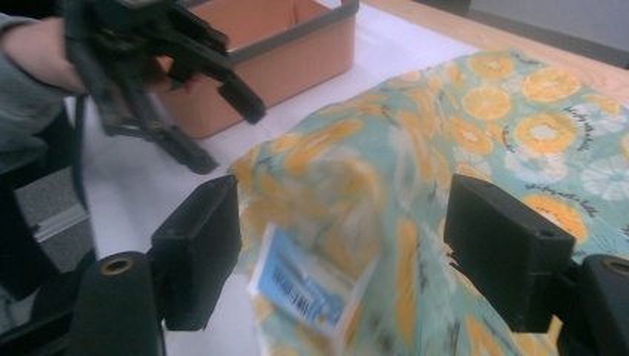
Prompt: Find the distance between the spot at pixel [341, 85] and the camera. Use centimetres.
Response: ~41.2 cm

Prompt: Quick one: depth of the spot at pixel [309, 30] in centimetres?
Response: ~35.0 cm

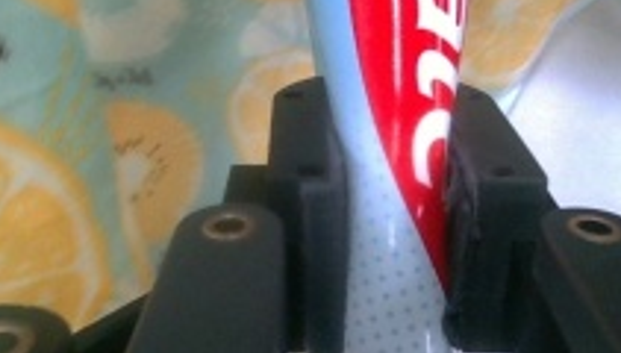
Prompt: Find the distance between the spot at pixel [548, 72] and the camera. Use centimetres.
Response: ~22.1 cm

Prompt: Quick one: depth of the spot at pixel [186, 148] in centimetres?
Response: ~19.8 cm

